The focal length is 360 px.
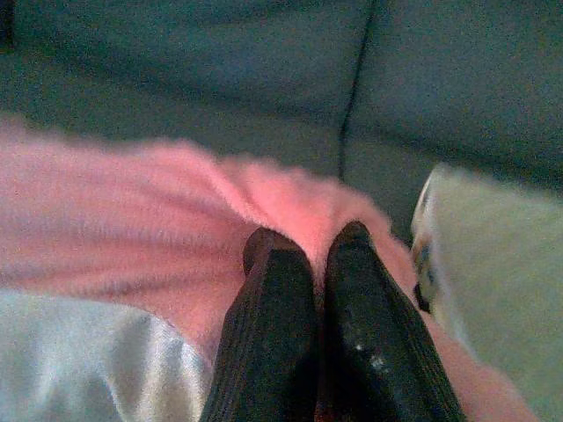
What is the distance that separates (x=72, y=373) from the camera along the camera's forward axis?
8.9cm

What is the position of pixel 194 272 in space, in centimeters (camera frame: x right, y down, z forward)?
(-2.4, 1.8, 9.7)

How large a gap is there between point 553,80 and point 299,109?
11.81 inches

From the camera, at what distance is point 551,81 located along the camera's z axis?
1.344 feet

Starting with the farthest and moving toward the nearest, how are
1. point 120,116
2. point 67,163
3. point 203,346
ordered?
point 120,116, point 67,163, point 203,346

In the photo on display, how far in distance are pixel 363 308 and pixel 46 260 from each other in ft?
0.289

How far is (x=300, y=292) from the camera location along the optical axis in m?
0.065

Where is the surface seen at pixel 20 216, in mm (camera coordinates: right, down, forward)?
(-77, 3, 104)

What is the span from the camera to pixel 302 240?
0.079 m

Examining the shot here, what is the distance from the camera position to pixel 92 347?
0.087 meters

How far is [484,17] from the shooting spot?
41.8 cm

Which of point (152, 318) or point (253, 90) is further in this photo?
point (253, 90)

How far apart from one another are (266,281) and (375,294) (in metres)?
0.020

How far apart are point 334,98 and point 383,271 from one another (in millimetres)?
428

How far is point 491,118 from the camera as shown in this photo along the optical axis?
0.427 meters

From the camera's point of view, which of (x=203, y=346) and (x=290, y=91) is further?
(x=290, y=91)

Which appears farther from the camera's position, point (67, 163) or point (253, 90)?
point (253, 90)

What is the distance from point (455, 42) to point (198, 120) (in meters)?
0.324

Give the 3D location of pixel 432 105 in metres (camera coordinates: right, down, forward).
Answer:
(0.189, -0.126, 0.439)

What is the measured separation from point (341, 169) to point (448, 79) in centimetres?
18.2

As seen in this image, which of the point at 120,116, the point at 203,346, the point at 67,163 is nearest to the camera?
the point at 203,346

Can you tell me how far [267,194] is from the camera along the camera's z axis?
0.097m

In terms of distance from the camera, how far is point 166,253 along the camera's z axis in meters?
0.100
